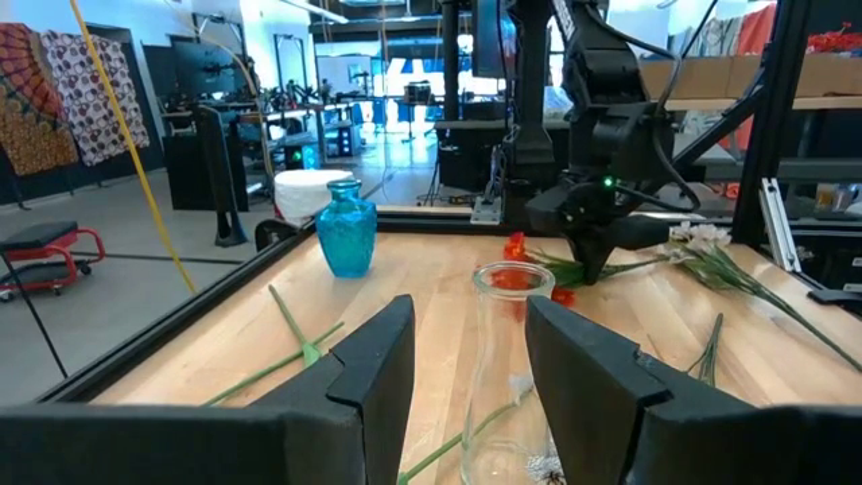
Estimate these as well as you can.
| Camera frame vertical offset sign from the gripper's centerline for the green stem at x=294, y=357 | Down. |
| sideways offset of the green stem at x=294, y=357 from fingertips | Left: 5.8 inches. |
| the green stem at x=294, y=357 depth estimate | 16.6 inches. |
